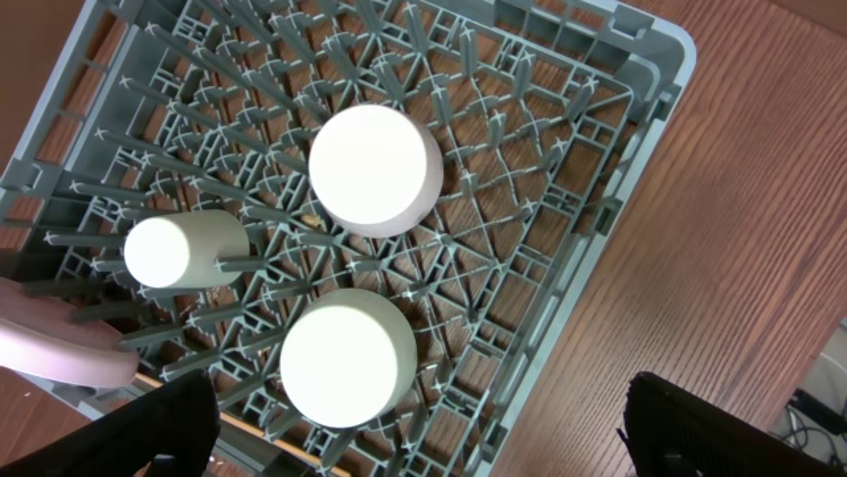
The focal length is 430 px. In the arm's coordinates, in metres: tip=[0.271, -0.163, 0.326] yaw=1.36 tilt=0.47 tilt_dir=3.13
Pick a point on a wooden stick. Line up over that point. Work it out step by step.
Wooden stick: pixel (252, 429)
Where the gripper would land: (454, 282)
Gap right in the picture ≈ -0.197 m
Gap up in the picture ≈ -0.144 m
Picture right, in the arm's axes = (cos(yaw), sin(yaw)) = (cos(1.36), sin(1.36)) = (0.209, 0.978)
Picture up, in the arm's axes = (-sin(yaw), cos(yaw)) = (-0.978, 0.209)
Move = gap right × picture right + gap up × picture up = -0.197 × (0.209, 0.978) + (-0.144) × (-0.978, 0.209) = (0.100, -0.223) m
Goal = tip + move = (0.271, -0.163) + (0.100, -0.223) = (0.371, -0.386) m
Distance to move = √(0.100² + (-0.223)²) = 0.244 m
Lined up before the move (within 0.02 m)? 0.244 ≥ 0.02, so no
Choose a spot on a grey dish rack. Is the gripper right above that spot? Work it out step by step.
Grey dish rack: pixel (543, 84)
Where the gripper would land: (454, 282)
Gap right in the picture ≈ 0.086 m
Gap up in the picture ≈ 0.193 m
Picture right, in the arm's axes = (cos(yaw), sin(yaw)) = (cos(1.36), sin(1.36)) = (0.209, 0.978)
Picture up, in the arm's axes = (-sin(yaw), cos(yaw)) = (-0.978, 0.209)
Move = gap right × picture right + gap up × picture up = 0.086 × (0.209, 0.978) + 0.193 × (-0.978, 0.209) = (-0.171, 0.124) m
Goal = tip + move = (0.271, -0.163) + (-0.171, 0.124) = (0.100, -0.039) m
Distance to move = √((-0.171)² + 0.124²) = 0.211 m
Lined up (within 0.02 m)? 0.211 ≥ 0.02, so no
